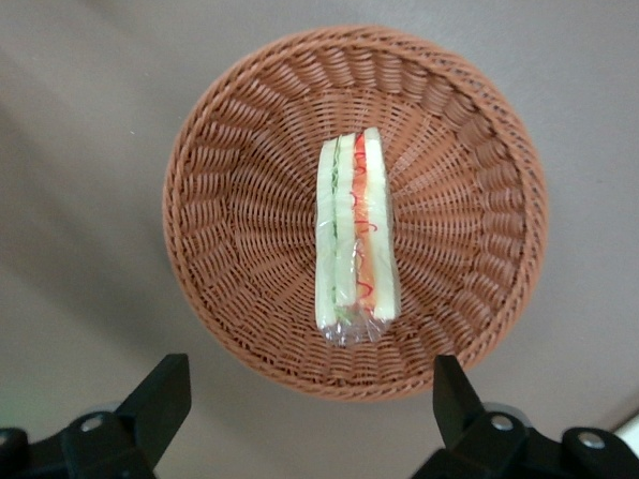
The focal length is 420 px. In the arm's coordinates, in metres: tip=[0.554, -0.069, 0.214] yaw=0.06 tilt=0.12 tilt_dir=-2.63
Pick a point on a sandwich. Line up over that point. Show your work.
Sandwich: at (355, 234)
Where the gripper would land: (342, 278)
Gap right in the image ≈ 0.006 m
Gap up in the image ≈ 0.023 m
Image right, in the arm's axes = (cos(yaw), sin(yaw)) = (cos(0.06), sin(0.06)) = (0.998, 0.060)
Image up, in the arm's axes = (-sin(yaw), cos(yaw)) = (-0.060, 0.998)
Move = gap right × image right + gap up × image up = 0.006 × (0.998, 0.060) + 0.023 × (-0.060, 0.998) = (0.005, 0.023) m
New position = tip + move = (0.554, -0.069) + (0.005, 0.023) = (0.559, -0.046) m
Distance to move = √(0.005² + 0.023²) = 0.024 m
Lined up before moving (within 0.02 m)? 0.024 ≥ 0.02, so no
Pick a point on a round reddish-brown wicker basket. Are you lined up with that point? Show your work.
Round reddish-brown wicker basket: at (231, 190)
Where the gripper would land: (342, 278)
Gap right in the image ≈ -0.111 m
Gap up in the image ≈ 0.040 m
Image right, in the arm's axes = (cos(yaw), sin(yaw)) = (cos(0.06), sin(0.06)) = (0.998, 0.060)
Image up, in the arm's axes = (-sin(yaw), cos(yaw)) = (-0.060, 0.998)
Move = gap right × image right + gap up × image up = -0.111 × (0.998, 0.060) + 0.040 × (-0.060, 0.998) = (-0.113, 0.033) m
New position = tip + move = (0.554, -0.069) + (-0.113, 0.033) = (0.441, -0.036) m
Distance to move = √((-0.113)² + 0.033²) = 0.118 m
Lined up (within 0.02 m)? 0.118 ≥ 0.02, so no
